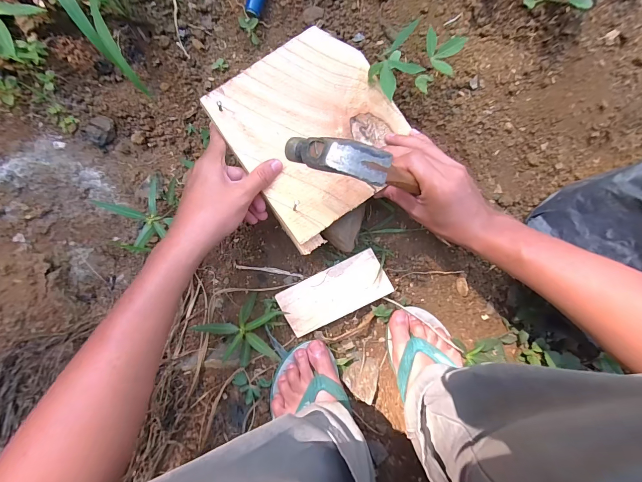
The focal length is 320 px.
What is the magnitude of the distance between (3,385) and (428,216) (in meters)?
0.527

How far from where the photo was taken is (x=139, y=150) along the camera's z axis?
19.22 inches

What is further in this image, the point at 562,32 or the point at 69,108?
the point at 69,108

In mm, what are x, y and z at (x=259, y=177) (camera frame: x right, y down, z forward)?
(-66, -68, 343)

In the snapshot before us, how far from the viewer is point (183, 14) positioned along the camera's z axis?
0.486m

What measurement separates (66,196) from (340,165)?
423 mm

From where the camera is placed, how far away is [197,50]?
492 mm

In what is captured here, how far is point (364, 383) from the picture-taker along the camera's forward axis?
471 mm

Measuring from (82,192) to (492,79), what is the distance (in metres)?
0.578

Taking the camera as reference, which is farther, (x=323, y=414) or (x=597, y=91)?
(x=597, y=91)

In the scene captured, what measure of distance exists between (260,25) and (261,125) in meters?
0.229

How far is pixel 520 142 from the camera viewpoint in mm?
429

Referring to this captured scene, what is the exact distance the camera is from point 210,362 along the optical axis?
1.487ft

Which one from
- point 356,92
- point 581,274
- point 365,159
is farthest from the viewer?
point 356,92

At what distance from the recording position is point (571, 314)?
30.2cm

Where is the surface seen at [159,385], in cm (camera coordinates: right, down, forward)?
(-21.6, 19.2, 42.7)

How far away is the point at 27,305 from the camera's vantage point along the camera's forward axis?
1.287 feet

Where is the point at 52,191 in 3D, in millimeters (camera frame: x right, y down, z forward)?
(-372, -69, 444)

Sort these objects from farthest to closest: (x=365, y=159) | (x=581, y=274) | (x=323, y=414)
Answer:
1. (x=323, y=414)
2. (x=581, y=274)
3. (x=365, y=159)

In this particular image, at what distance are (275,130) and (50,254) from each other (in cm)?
34.8

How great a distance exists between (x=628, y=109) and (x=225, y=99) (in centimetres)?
51.5

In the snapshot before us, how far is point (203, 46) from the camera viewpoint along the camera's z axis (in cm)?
49.3

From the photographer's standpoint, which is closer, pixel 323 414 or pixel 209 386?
pixel 323 414
